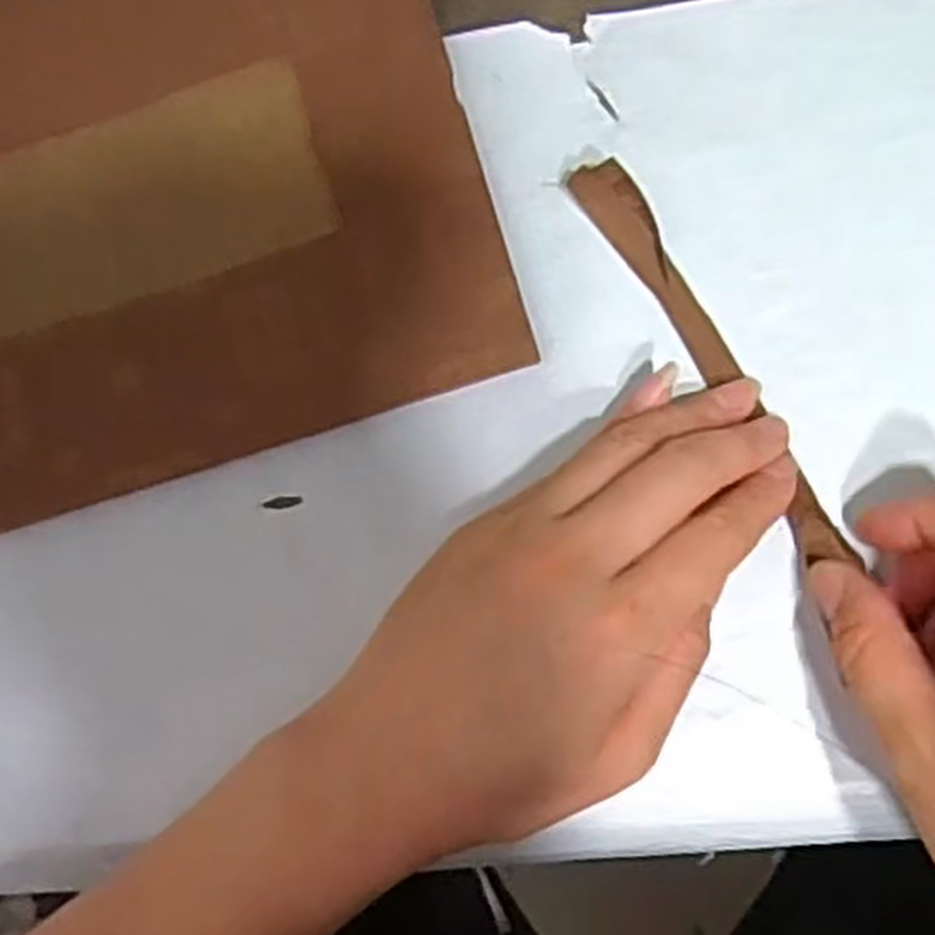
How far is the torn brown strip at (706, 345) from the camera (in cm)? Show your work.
Edges: (585, 162), (840, 561)
Physical span ≈ 14.2 cm
Span in pixels = √((840 − 585)² + (561 − 162)²) = 474 px
Focal length ≈ 1080 px
Distance from the camera = focal length × physical span ÷ span in pixels = 1080 × 14.2 ÷ 474 = 32.4 cm
